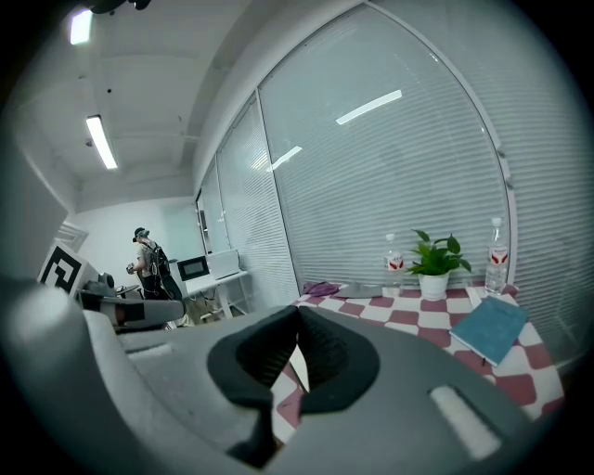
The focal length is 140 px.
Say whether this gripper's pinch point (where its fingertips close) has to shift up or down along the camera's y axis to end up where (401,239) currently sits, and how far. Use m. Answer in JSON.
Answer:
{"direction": "up", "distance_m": 0.045}

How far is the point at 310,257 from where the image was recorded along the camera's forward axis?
83.3cm

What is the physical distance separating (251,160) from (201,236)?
2932mm

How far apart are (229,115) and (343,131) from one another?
148.5 centimetres

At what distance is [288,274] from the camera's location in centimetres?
99.0

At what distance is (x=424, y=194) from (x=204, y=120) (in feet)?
11.033

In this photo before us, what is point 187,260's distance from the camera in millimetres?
1453

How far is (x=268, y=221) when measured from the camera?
40.82 inches

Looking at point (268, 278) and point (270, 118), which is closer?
point (270, 118)

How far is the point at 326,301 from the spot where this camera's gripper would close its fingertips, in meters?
0.505

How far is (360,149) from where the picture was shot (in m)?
0.520

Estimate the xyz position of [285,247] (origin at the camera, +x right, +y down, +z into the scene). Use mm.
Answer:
(-84, 65, 953)

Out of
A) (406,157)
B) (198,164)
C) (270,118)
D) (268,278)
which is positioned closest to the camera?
(406,157)

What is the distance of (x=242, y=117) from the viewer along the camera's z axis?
1117 millimetres

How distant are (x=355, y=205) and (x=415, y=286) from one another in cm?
41.8

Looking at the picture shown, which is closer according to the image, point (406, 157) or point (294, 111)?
point (406, 157)

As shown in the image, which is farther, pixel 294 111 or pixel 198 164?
pixel 198 164

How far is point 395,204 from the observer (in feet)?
1.570

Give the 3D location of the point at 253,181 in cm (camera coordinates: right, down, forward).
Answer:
(-36.5, -47.2, 109.5)

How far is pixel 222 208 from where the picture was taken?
1.704 metres

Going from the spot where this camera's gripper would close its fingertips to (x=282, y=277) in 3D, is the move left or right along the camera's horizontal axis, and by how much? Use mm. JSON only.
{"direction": "left", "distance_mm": 108}

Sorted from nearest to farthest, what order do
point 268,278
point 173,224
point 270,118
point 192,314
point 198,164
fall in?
point 270,118 < point 268,278 < point 192,314 < point 198,164 < point 173,224

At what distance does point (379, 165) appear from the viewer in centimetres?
48.8

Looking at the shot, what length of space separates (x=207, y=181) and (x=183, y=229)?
1649 millimetres

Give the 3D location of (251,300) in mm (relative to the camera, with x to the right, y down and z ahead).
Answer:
(-554, 756, 1576)

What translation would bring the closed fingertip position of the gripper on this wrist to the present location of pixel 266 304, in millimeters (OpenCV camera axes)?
(-306, 628, 1223)

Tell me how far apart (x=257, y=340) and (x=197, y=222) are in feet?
12.915
